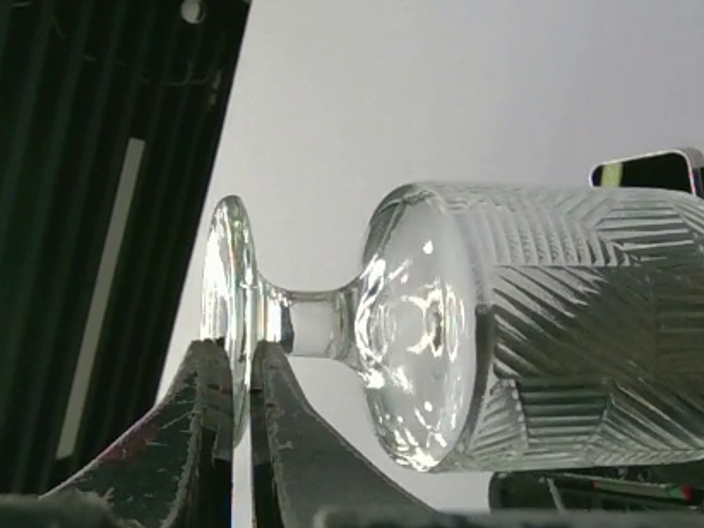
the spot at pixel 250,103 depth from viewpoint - 31.0 in
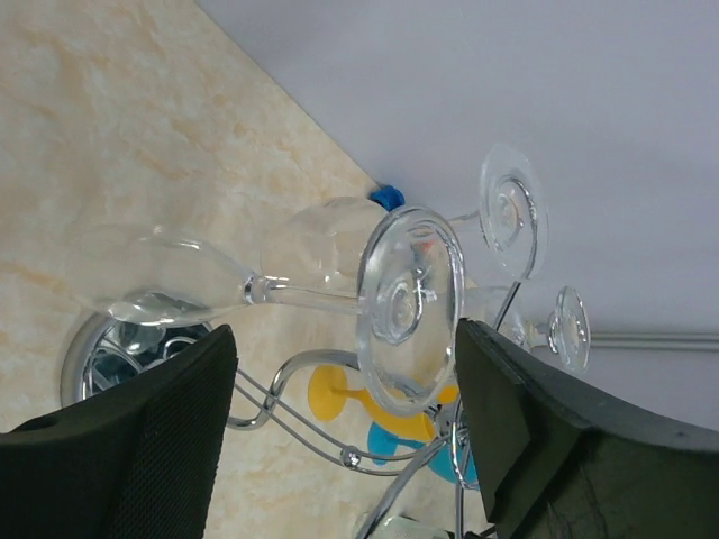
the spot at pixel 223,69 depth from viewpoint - 20.7 in
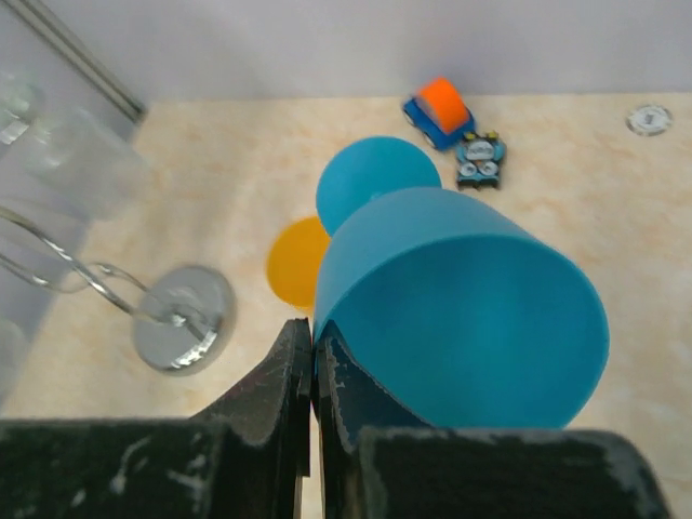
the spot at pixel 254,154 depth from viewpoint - 27.4 in
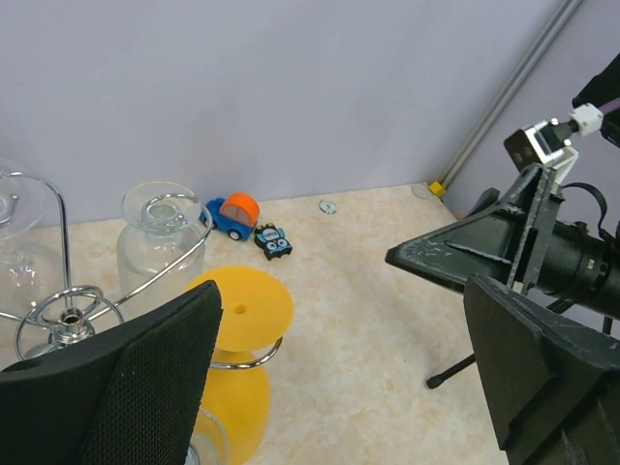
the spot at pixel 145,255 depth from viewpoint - 12.5 in
